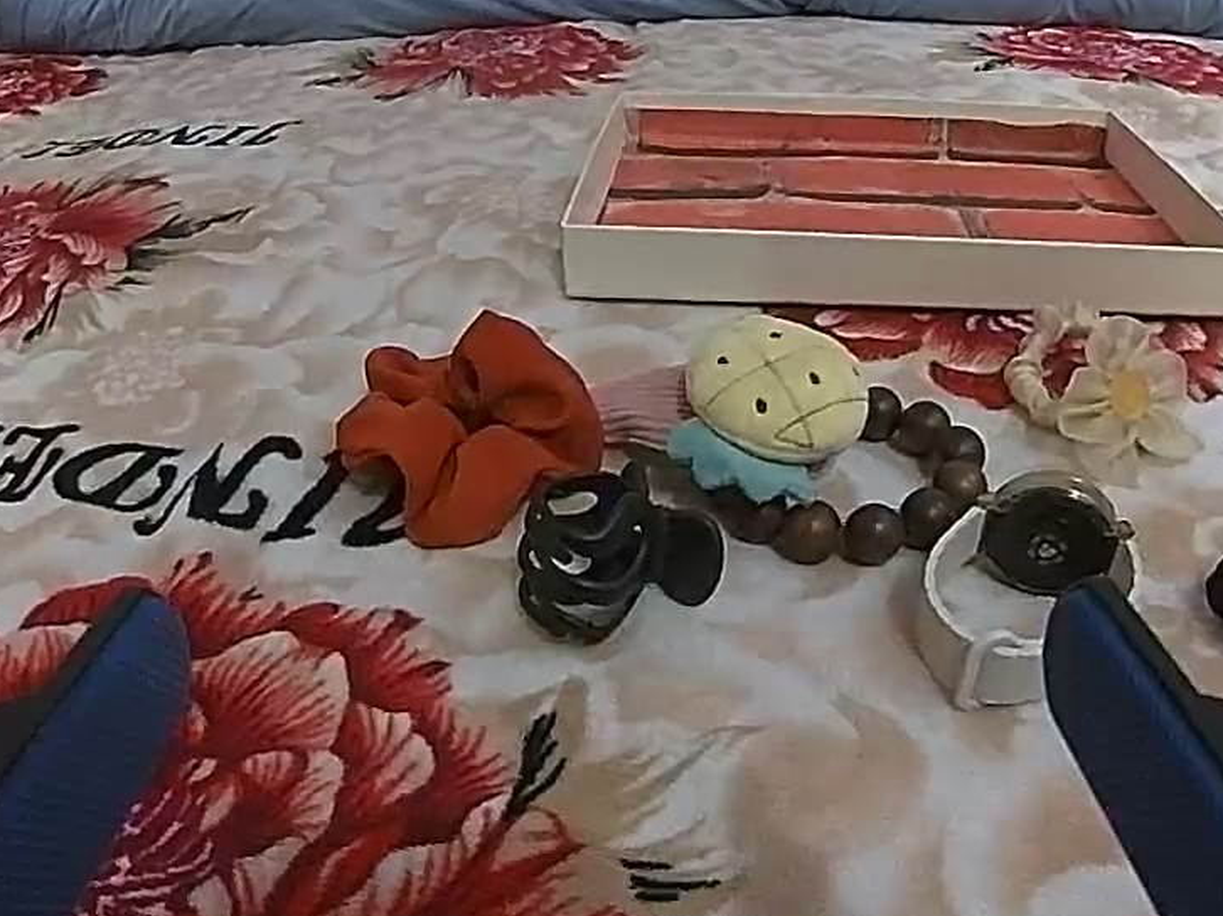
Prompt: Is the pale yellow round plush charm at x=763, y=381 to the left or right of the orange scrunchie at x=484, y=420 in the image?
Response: Right.

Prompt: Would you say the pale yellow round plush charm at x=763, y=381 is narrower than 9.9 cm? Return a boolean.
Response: True

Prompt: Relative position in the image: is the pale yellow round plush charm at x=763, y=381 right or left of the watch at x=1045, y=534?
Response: Left.

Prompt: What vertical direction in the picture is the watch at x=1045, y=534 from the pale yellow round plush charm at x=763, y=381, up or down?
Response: Down.

